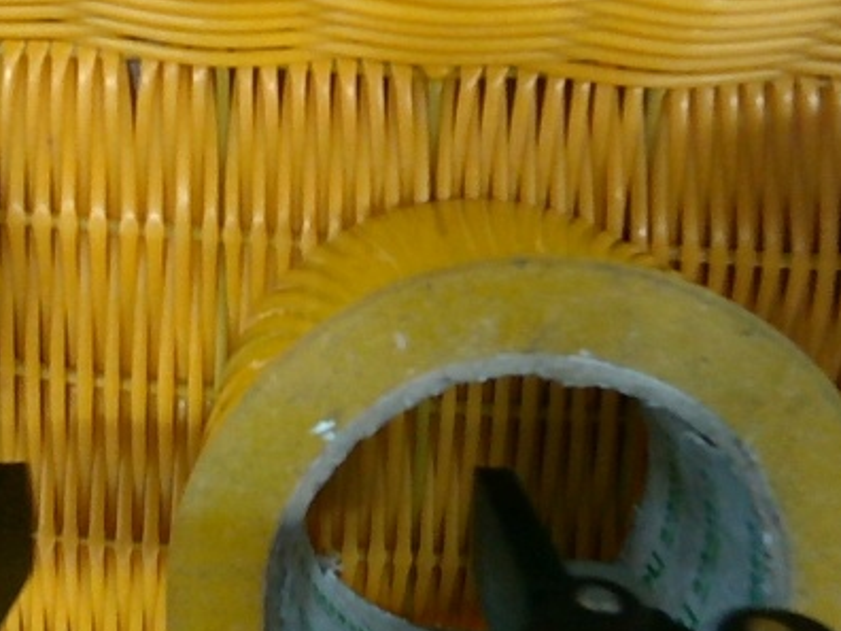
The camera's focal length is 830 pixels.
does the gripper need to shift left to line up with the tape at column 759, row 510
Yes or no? no
